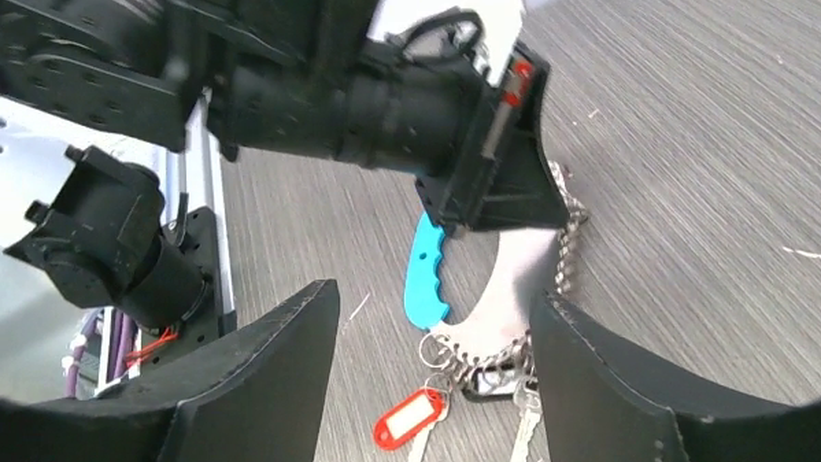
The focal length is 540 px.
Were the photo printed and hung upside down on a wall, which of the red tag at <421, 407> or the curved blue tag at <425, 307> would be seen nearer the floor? the curved blue tag
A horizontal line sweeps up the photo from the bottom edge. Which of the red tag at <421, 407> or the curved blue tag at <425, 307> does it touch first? the red tag
